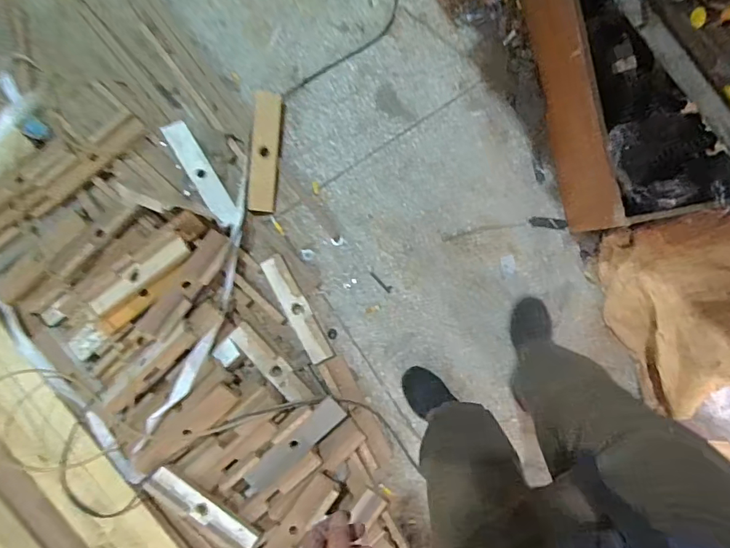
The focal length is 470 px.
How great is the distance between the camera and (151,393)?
1.187 m

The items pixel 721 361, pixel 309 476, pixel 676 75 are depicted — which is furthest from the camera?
pixel 309 476

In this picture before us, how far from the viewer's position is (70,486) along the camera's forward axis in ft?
3.985

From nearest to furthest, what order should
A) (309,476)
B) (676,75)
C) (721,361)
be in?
(676,75)
(721,361)
(309,476)

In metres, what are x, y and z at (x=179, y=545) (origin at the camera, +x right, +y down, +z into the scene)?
(-0.497, 0.726, 1.248)

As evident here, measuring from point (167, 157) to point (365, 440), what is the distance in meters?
0.922

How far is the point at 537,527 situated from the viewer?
0.557 meters

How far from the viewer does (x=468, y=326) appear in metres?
1.233

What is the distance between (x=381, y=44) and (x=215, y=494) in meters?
1.248

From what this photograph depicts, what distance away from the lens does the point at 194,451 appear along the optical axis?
116.8cm

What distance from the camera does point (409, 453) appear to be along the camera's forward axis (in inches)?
48.52

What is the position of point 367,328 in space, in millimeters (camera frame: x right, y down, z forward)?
(7, 145, 1242)

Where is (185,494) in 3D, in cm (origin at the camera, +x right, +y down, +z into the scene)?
(-44.6, 54.8, 115.8)

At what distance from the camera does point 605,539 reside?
434 mm

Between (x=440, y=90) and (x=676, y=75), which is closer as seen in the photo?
(x=676, y=75)

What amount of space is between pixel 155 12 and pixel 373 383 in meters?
1.149

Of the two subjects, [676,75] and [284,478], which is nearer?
[676,75]

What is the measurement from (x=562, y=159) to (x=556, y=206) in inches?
4.67

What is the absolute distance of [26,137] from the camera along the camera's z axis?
1.207 metres

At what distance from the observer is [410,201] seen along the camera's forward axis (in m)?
1.229

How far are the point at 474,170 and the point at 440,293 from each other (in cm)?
34.0

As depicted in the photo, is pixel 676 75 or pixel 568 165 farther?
pixel 568 165

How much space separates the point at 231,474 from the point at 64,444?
0.457 metres
